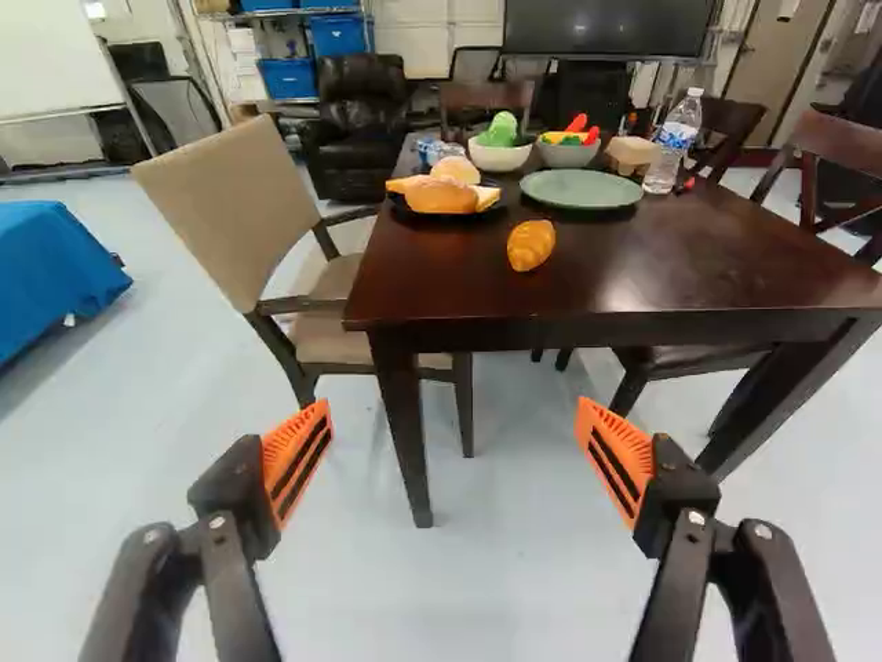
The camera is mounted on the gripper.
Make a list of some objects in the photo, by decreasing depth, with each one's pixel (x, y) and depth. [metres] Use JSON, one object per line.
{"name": "black leather armchair", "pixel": [350, 153], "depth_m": 2.434}
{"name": "dark wooden chair", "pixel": [456, 99], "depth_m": 1.244}
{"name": "dark wooden chair", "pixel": [726, 124], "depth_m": 0.882}
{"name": "white bowl", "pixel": [488, 159], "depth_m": 0.810}
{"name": "green vegetable", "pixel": [502, 131], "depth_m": 0.807}
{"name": "green plate", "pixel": [575, 189], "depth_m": 0.730}
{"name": "bread", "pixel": [459, 168], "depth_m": 0.715}
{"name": "bread", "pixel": [398, 186], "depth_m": 0.662}
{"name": "bread", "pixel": [487, 196], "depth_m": 0.655}
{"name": "beige chair", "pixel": [236, 197], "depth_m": 0.644}
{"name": "clear water bottle", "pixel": [682, 124], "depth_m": 0.640}
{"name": "black plate", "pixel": [401, 208], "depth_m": 0.638}
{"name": "bread", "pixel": [429, 195], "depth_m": 0.572}
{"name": "bread", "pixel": [529, 244], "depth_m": 0.453}

